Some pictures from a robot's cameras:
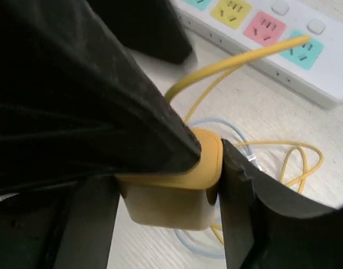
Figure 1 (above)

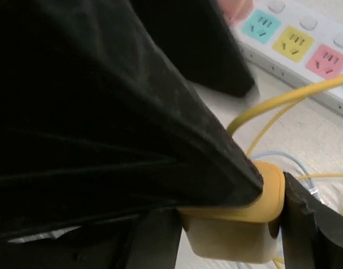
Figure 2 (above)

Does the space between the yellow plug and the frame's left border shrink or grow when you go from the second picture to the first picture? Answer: shrink
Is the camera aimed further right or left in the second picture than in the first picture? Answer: left
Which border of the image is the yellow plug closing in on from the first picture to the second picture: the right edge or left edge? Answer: right edge
